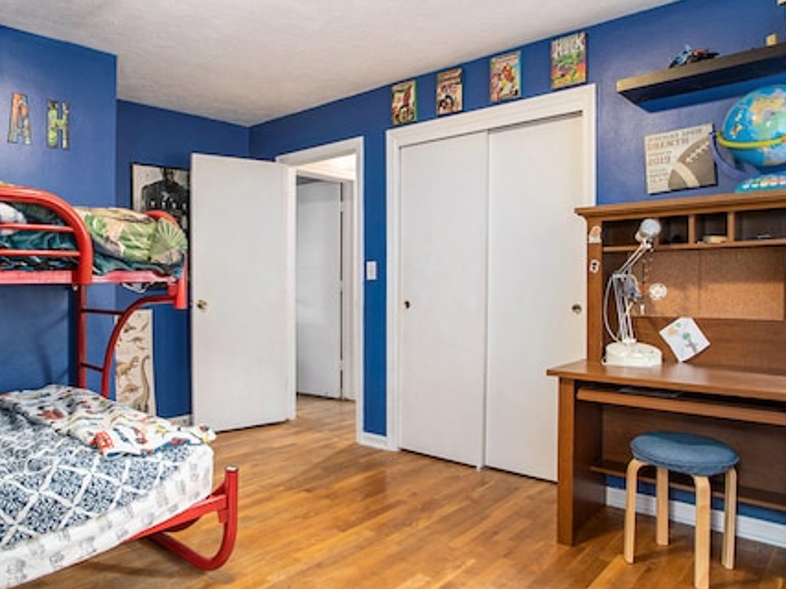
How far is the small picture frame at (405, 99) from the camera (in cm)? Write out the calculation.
Edge pixels: (404, 81), (404, 125)
Actual size ≈ 27.5 cm
Size in the image = 125 − 81 = 44 px
Focal length ≈ 580 px
Depth = focal length × actual size ÷ size in the image = 580 × 27.5 ÷ 44 = 362.5 cm
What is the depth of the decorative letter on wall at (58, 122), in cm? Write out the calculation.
Edge pixels: (58, 100), (57, 149)
Actual size ≈ 25.3 cm
Size in the image = √((58 − 57)² + (149 − 100)²) = 49 px
Depth = focal length × actual size ÷ size in the image = 580 × 25.3 ÷ 49 = 299.5 cm
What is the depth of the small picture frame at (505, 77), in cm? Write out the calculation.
Edge pixels: (505, 53), (505, 101)
Actual size ≈ 26.3 cm
Size in the image = 101 − 53 = 48 px
Depth = focal length × actual size ÷ size in the image = 580 × 26.3 ÷ 48 = 317.8 cm
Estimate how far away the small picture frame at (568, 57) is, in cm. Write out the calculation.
Edge pixels: (568, 34), (568, 87)
Actual size ≈ 26.8 cm
Size in the image = 87 − 34 = 53 px
Depth = focal length × actual size ÷ size in the image = 580 × 26.8 ÷ 53 = 293.3 cm
